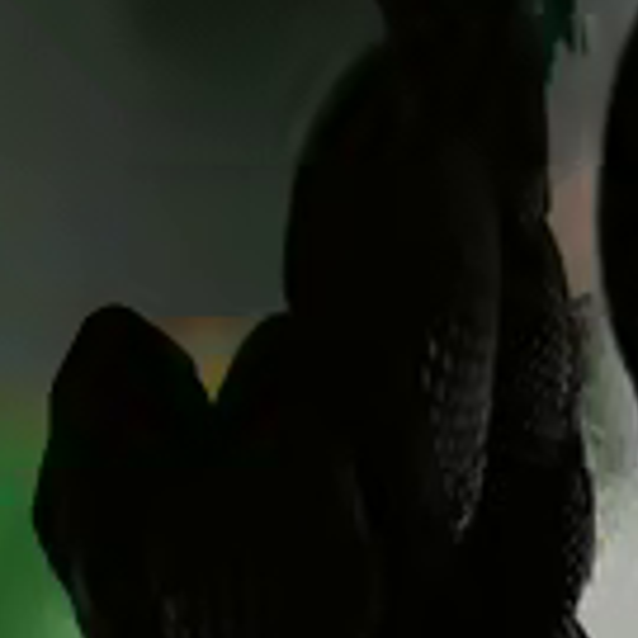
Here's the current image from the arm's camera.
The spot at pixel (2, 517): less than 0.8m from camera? No.
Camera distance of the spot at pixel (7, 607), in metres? 1.149m.
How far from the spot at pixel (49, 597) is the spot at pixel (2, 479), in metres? 0.171m.
